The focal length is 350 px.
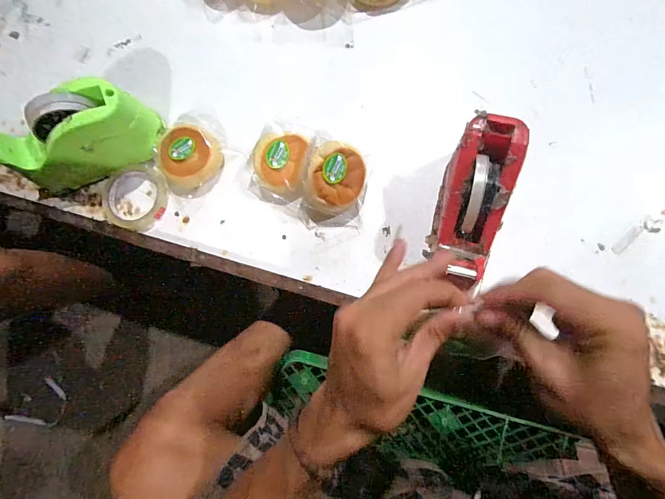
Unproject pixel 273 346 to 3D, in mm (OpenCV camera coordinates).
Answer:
(-90, 150, 540)

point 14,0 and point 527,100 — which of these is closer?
point 527,100

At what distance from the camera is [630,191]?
0.456 meters

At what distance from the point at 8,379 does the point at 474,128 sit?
0.485 metres

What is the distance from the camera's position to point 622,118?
0.471 m

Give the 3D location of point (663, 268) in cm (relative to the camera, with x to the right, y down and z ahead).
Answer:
(41.6, 2.5, 42.8)

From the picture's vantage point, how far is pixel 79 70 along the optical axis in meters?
0.592

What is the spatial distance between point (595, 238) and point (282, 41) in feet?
1.723

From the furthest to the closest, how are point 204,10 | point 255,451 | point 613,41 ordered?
1. point 204,10
2. point 613,41
3. point 255,451

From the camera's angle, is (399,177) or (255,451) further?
(399,177)

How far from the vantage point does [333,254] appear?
0.495 metres

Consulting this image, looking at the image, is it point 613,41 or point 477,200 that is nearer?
point 477,200

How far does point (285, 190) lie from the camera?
1.621 ft

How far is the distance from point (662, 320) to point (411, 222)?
329 mm

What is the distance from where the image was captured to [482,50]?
52.1cm

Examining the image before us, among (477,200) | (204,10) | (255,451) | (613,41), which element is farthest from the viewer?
(204,10)

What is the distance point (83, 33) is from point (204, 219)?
0.372 m

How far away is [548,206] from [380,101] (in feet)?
0.927

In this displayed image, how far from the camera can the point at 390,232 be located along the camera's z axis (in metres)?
0.491

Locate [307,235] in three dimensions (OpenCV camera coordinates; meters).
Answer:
(-0.035, -0.018, 0.505)

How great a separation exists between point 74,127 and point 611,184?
2.274ft

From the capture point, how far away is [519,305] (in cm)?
22.9

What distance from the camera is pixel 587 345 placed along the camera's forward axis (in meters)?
0.208
